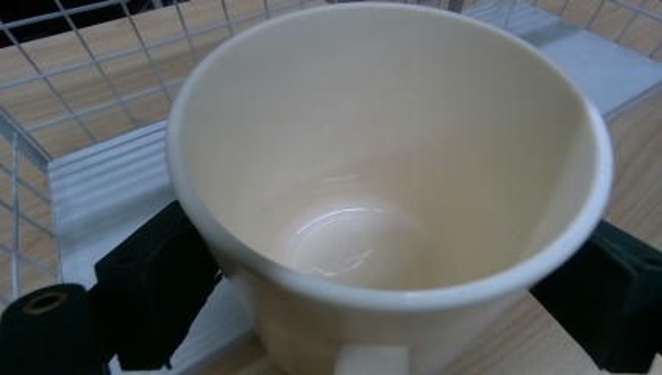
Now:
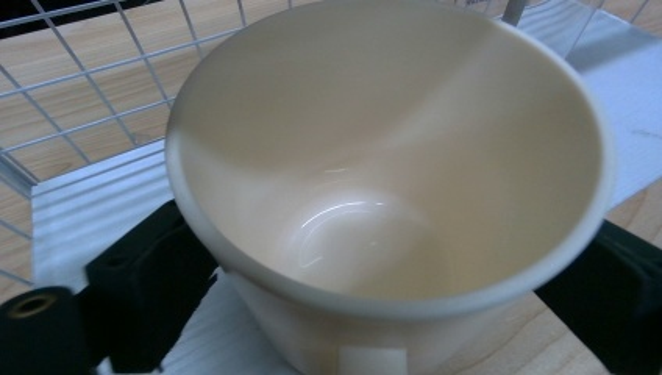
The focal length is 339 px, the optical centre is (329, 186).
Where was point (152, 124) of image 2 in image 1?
[151, 112]
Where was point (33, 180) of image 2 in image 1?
[48, 158]
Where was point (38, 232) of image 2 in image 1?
[56, 197]
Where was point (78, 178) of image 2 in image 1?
[88, 154]
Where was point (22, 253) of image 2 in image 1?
[41, 219]
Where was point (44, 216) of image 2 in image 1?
[60, 184]
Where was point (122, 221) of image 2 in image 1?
[128, 185]
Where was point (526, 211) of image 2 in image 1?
[441, 140]
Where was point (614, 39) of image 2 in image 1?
[545, 30]
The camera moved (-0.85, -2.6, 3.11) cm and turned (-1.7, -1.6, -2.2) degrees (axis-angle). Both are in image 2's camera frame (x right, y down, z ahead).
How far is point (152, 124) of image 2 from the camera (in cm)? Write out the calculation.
Same point in image 1: (151, 112)
Lens distortion: small
Without the rotation = (151, 112) rotated by (1.7, 1.6, 2.2) degrees = (165, 96)
Parallax in y = 96 - 124 = -28 px
Pixels from centre = 96 - 186 = -90 px
Depth = (focal length · move down - pixels from centre · move ahead) / parallax = (339 · (-2.6) - (-90) · 3.11) / (-28) = (-881.4 - (-279.9)) / (-28) = -601.5 / (-28) = 21.5 cm
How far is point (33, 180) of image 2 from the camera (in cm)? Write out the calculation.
Same point in image 1: (48, 158)
Lens distortion: small
Without the rotation = (48, 158) rotated by (1.7, 1.6, 2.2) degrees = (64, 138)
Parallax in y = 138 - 180 = -42 px
Pixels from centre = 138 - 186 = -48 px
Depth = (focal length · move down - pixels from centre · move ahead) / parallax = (339 · (-2.6) - (-48) · 3.11) / (-42) = (-881.4 - (-149.28)) / (-42) = -732.12 / (-42) = 17.4 cm
